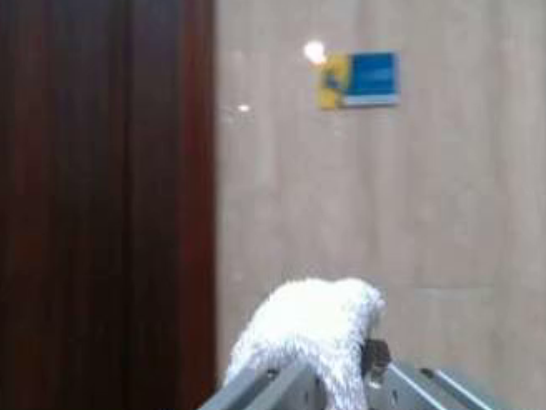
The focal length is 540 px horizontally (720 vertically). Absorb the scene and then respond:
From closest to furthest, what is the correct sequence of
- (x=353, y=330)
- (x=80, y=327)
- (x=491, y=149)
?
(x=353, y=330) < (x=491, y=149) < (x=80, y=327)

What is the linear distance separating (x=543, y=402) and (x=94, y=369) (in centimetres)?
72.4

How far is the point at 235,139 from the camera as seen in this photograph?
0.84m

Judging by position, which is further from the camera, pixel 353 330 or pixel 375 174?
pixel 375 174

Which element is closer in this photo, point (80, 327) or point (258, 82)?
point (258, 82)

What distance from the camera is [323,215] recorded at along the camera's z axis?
2.686 feet

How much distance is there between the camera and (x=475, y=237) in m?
0.78

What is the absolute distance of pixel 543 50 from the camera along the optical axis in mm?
778

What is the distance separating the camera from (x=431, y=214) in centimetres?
79.4

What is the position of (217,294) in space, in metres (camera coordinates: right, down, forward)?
(-0.080, 0.097, 0.826)

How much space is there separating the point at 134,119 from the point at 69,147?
124mm

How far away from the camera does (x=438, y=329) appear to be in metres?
0.79

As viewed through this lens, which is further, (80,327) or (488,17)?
(80,327)

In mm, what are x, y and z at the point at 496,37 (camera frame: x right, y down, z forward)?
(338, -190, 789)

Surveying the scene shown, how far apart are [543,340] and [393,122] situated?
320mm

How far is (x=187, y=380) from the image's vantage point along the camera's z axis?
826 mm

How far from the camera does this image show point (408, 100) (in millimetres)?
805

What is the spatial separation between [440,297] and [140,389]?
1.689 feet

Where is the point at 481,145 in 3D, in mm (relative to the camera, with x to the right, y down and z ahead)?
(312, -67, 787)

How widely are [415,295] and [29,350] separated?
2.193ft

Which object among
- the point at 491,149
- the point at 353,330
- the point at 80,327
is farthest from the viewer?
the point at 80,327

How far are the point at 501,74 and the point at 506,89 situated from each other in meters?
0.02

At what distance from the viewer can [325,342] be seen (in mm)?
178
